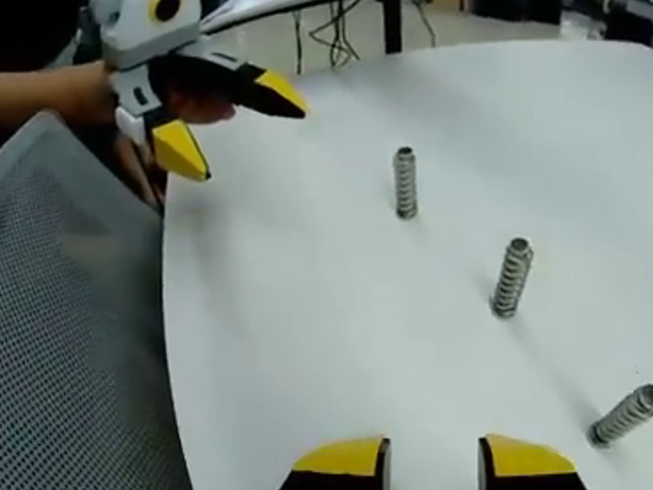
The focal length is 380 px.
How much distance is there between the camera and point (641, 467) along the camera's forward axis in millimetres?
117

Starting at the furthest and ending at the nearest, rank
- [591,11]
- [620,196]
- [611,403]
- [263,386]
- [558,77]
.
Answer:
[591,11] > [558,77] > [620,196] > [263,386] > [611,403]

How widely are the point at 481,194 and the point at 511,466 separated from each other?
10.24 inches

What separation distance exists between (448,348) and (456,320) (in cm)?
2.1

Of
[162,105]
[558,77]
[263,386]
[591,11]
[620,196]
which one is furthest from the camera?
[591,11]

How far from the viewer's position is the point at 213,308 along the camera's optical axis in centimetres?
26.5

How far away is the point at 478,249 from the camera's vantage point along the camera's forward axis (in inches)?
9.97

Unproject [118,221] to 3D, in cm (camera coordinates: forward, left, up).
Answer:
(32.4, 20.5, 2.6)

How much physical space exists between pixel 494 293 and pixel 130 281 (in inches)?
11.88

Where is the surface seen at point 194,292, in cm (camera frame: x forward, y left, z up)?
(28.1, 10.5, -3.4)

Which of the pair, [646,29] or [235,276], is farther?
[646,29]

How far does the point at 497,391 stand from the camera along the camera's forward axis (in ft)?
0.577

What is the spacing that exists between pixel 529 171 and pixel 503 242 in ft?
0.353

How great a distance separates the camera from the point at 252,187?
0.369 meters

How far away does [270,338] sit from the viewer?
0.235 m

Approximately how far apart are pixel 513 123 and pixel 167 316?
1.322 feet

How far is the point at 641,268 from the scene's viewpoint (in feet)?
0.675

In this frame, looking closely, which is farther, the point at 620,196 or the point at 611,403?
the point at 620,196

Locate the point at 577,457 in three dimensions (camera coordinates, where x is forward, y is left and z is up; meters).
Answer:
(0.136, -0.121, -0.108)

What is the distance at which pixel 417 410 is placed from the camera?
0.180 meters

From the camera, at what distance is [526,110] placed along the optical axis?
0.403 metres

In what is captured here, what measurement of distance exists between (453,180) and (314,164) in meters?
0.139

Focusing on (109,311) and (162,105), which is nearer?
(162,105)
